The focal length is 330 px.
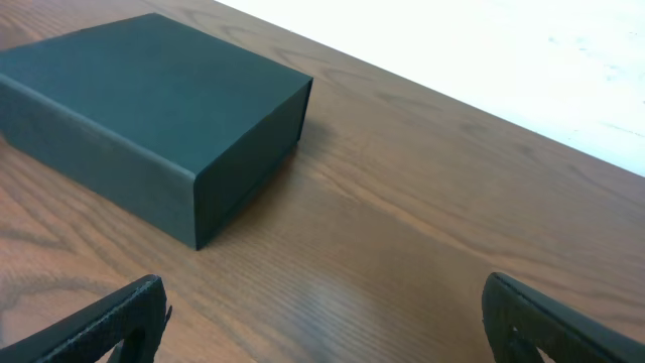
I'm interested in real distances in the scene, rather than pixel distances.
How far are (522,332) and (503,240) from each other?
0.301 metres

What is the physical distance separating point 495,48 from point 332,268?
0.467m

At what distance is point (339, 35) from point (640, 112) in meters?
0.493

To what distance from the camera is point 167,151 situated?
8.28 inches

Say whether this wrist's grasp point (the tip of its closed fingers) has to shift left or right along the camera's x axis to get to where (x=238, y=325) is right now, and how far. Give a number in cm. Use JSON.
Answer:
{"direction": "left", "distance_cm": 5.5}

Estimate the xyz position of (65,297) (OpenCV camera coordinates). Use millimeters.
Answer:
(-166, 77, 211)

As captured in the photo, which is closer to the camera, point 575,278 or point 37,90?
point 37,90

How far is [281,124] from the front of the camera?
297mm

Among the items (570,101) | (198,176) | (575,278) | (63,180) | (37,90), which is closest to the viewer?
(198,176)

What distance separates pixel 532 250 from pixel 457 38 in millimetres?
366

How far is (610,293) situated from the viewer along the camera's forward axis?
0.319m

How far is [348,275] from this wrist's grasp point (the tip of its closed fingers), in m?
0.182

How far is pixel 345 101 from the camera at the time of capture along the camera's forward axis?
1.571ft

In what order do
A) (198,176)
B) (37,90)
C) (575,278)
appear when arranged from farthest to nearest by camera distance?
(575,278) → (37,90) → (198,176)

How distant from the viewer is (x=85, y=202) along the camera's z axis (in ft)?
0.866

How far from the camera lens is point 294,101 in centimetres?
30.2

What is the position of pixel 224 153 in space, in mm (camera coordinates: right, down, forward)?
(-65, -18, 222)

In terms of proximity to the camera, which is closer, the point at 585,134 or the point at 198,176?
the point at 198,176

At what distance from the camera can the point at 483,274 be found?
0.301 m

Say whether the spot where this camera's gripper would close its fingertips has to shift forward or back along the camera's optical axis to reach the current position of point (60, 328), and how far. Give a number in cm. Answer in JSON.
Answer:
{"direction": "back", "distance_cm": 3.1}

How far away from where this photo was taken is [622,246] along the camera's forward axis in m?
0.377

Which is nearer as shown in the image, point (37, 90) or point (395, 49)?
point (37, 90)

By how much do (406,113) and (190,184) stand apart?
375mm

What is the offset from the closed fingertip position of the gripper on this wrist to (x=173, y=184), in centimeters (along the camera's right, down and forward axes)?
(-9.4, -3.2, 11.6)

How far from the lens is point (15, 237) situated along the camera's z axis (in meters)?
0.232

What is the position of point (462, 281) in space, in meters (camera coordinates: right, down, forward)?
(0.127, 0.091, 0.290)

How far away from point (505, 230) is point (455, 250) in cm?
8.0
